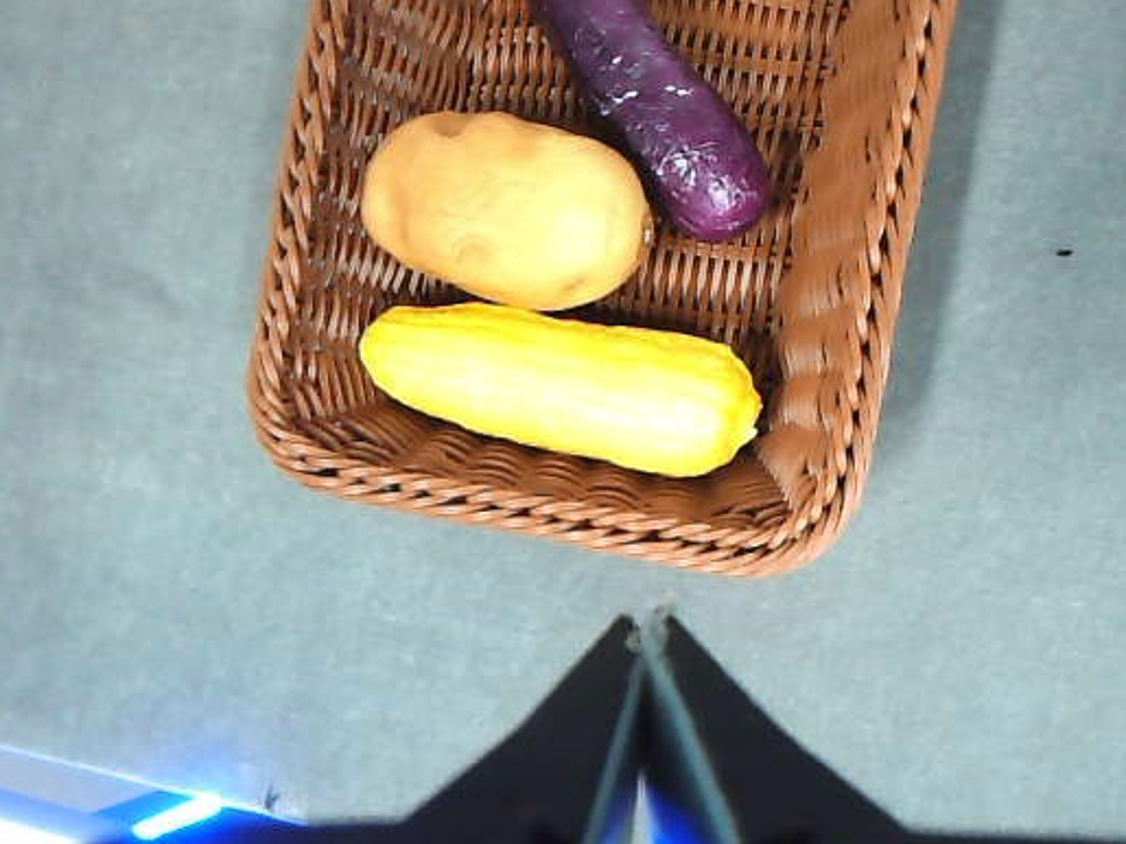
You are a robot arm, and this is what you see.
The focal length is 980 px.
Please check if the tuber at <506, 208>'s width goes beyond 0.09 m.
No
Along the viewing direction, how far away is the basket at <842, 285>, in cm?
Roughly 29.8 cm.
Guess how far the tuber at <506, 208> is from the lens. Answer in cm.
I'd say 29.1 cm.
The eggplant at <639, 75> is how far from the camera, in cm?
The camera is 30.5 cm from the eggplant at <639, 75>.
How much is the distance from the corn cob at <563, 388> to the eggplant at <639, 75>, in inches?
Estimated: 3.9 in.
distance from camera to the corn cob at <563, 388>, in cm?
Around 30.6 cm.
